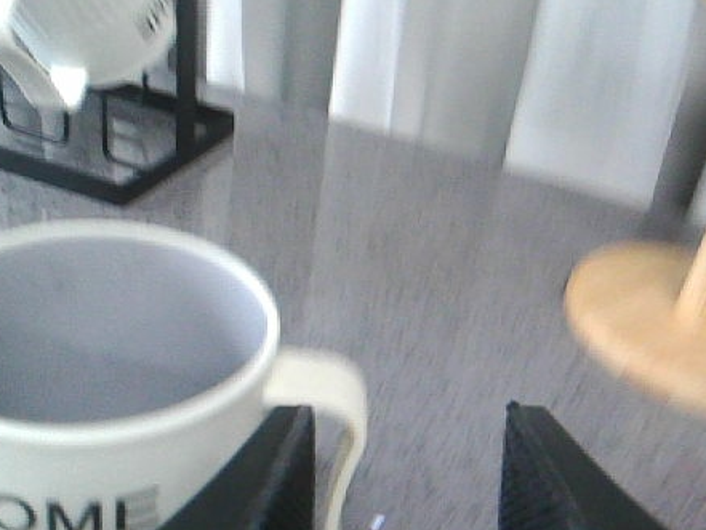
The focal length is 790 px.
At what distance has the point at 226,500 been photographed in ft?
0.285

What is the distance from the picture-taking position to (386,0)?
0.535 meters

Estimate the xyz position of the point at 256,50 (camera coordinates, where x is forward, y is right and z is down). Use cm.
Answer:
(59.6, -7.1, -15.9)

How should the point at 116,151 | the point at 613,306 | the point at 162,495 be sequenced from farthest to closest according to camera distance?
the point at 116,151 > the point at 613,306 > the point at 162,495

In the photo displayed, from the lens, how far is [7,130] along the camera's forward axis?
46.4cm

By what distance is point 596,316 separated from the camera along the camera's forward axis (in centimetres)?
38.0

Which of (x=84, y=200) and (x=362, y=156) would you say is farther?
(x=362, y=156)

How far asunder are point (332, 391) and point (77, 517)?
6.2 cm

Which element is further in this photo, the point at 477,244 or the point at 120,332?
the point at 477,244

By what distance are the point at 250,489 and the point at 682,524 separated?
248 mm

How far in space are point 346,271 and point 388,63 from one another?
0.211 m

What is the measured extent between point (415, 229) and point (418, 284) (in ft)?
0.194

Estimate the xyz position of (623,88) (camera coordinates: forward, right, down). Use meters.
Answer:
(0.506, 0.176, -0.115)

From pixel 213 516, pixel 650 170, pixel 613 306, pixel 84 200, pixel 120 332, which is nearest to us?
pixel 213 516

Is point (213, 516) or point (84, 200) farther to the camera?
point (84, 200)

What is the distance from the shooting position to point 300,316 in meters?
0.366

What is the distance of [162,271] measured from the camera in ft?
0.702

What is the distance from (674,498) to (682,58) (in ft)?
0.970

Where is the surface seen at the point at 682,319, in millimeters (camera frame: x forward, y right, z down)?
(386, 165, 27)

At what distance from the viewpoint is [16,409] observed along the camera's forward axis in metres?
0.211

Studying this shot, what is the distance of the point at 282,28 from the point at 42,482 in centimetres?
48.8

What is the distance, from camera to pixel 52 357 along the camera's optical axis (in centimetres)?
21.4

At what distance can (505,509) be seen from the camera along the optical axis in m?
0.111
